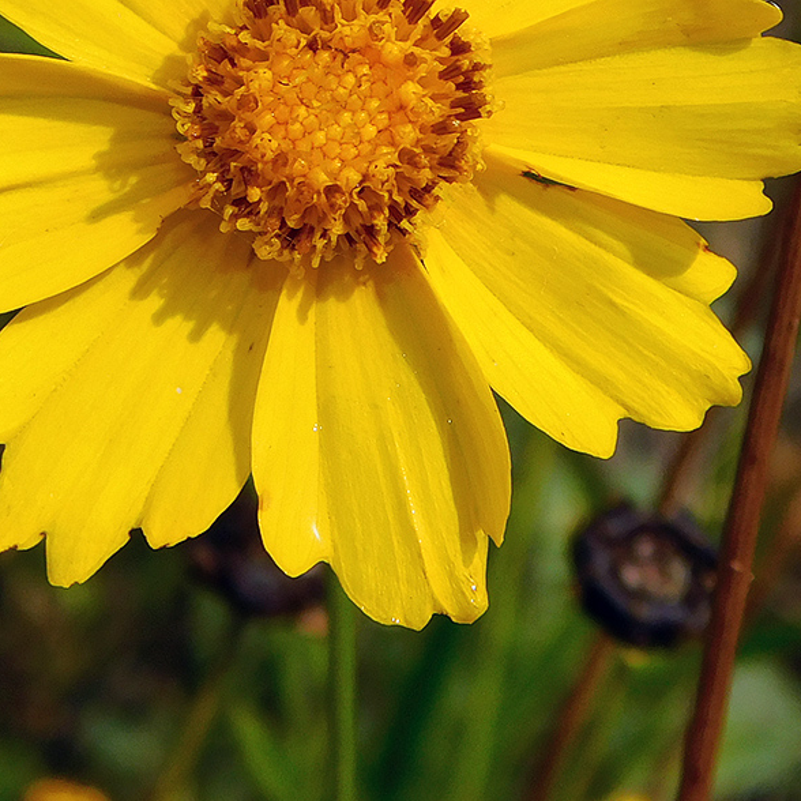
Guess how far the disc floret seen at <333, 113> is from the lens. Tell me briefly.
Close to 10.4 cm.
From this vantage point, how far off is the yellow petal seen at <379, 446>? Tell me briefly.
10.2 cm, roughly.
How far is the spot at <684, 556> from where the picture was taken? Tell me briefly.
11.6 cm or so.
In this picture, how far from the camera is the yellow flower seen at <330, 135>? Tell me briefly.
The camera is 10.3 cm from the yellow flower seen at <330, 135>.
